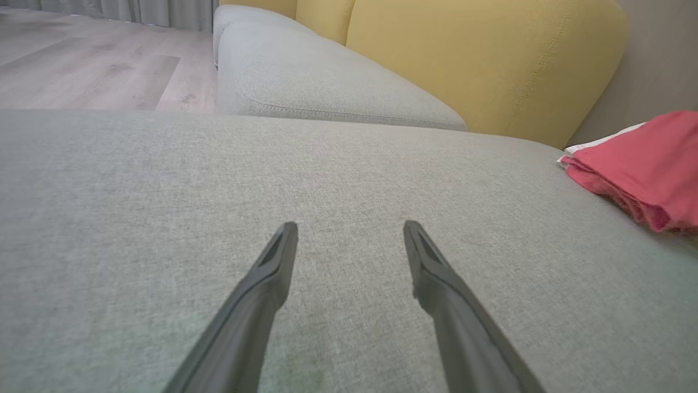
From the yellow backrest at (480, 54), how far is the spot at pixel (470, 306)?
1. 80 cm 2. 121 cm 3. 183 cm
1
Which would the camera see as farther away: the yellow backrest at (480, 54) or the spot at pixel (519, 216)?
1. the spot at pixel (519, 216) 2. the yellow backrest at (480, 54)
2
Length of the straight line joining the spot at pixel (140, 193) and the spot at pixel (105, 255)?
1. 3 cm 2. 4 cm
2
